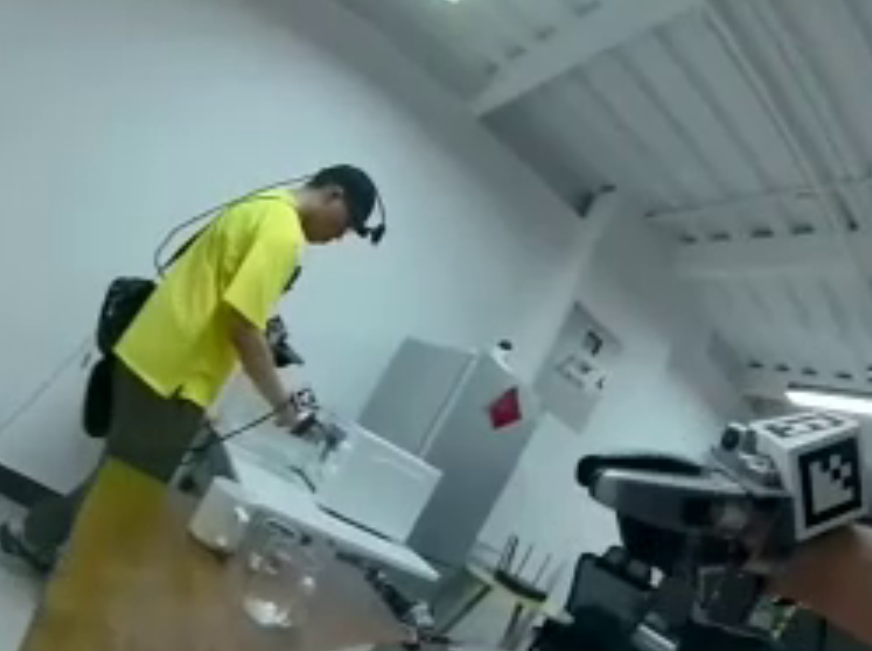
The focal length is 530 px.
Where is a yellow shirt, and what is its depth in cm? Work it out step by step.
Position in the image: (239, 264)
Opposite edges: (155, 387), (283, 194)
Apparent size = sqrt((283 - 155)^2 + (387 - 194)^2) = 232 px
Physical size ≈ 65.5 cm
Distance = focal length * physical size / apparent size = 530 * 65.5 / 232 = 149.6 cm
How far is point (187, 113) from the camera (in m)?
2.096
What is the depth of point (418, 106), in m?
2.518
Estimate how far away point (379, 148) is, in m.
2.449
